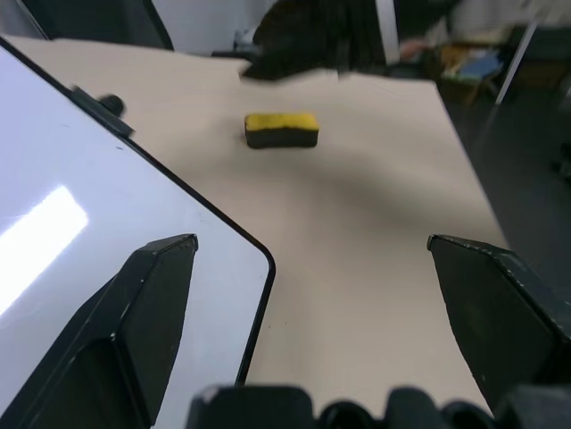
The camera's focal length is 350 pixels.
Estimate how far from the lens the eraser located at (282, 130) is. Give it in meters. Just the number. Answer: 0.326
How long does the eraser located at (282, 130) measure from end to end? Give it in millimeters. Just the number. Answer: 69
